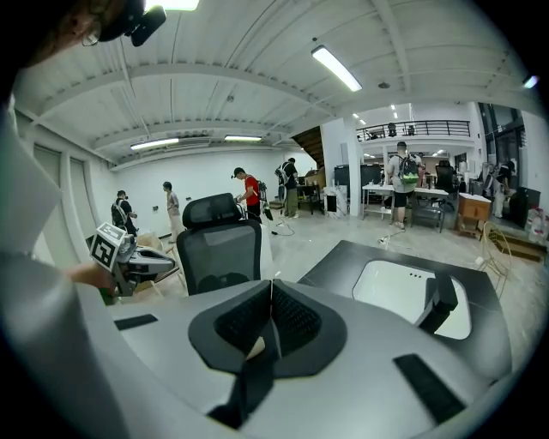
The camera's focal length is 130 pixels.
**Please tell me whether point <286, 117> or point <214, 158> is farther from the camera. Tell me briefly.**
Measured from the camera, the farther of point <286, 117> and point <214, 158> is point <214, 158>.

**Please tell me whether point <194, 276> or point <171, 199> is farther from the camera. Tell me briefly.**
Measured from the camera, the farther of point <194, 276> and point <171, 199> is point <171, 199>.

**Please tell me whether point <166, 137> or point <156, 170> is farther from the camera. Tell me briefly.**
Measured from the camera, the farther of point <166, 137> and point <156, 170> is point <156, 170>.

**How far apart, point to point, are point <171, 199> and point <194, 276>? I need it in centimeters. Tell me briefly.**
The distance of point <171, 199> from point <194, 276> is about 324 cm.

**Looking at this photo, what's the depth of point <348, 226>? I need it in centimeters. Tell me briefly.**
Point <348, 226> lies at roughly 260 cm from the camera.

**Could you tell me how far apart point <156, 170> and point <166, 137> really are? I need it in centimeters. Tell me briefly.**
The distance separating point <156, 170> and point <166, 137> is roughly 118 cm.

